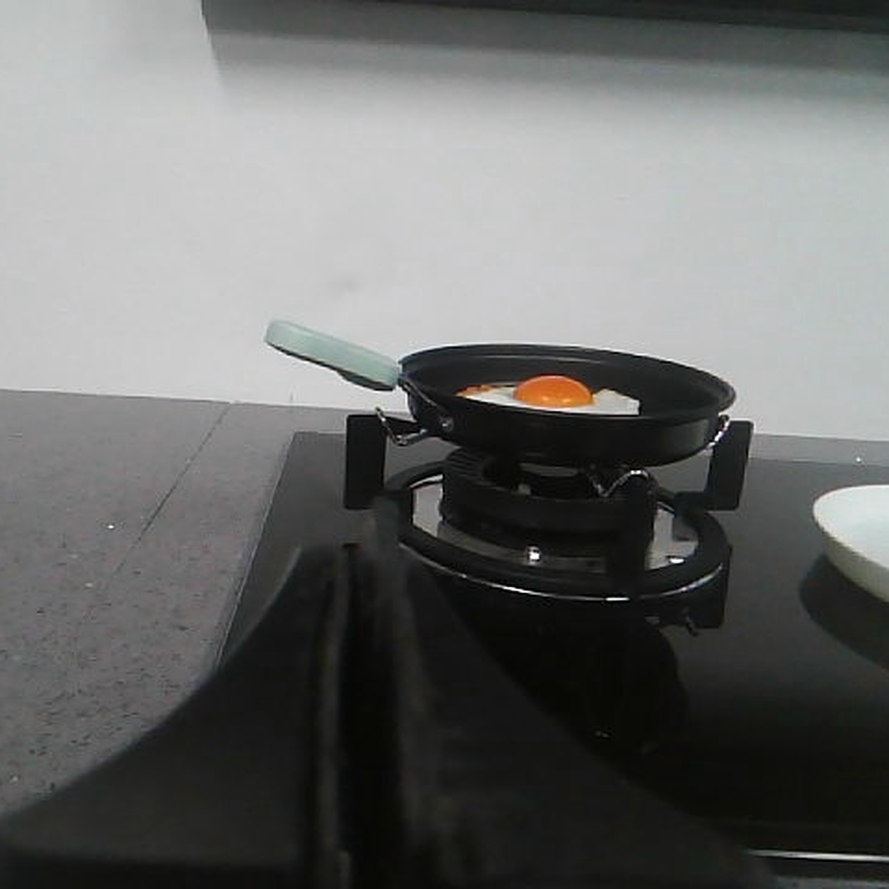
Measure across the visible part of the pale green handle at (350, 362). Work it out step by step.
Actual size ≈ 6.3 cm
Edges: (267, 329), (399, 382)
Size in the image = √((399 - 267)² + (382 - 329)²) = 142 px
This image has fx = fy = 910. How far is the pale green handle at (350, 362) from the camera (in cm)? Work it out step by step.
Depth = focal length · actual size / size in the image = 910 · 6.3 / 142 = 40.4 cm
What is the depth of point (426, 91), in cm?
68.9
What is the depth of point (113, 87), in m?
0.688
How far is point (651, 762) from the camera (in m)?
0.288
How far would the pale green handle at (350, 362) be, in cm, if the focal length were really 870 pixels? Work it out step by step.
Depth = focal length · actual size / size in the image = 870 · 6.3 / 142 = 38.6 cm
